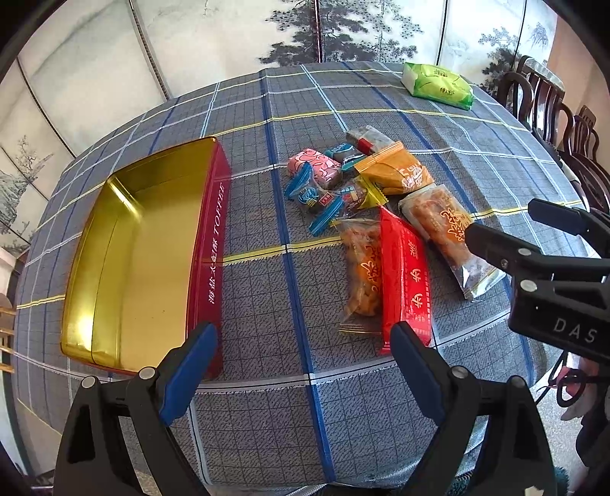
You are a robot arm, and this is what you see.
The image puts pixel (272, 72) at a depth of 0.407 m.
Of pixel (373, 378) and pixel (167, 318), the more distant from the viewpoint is pixel (167, 318).
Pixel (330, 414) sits 0.143 m from the camera.
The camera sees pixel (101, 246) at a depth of 0.212 m.
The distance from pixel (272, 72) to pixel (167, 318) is 0.531 m.
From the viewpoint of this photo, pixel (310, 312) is 0.178 m away.
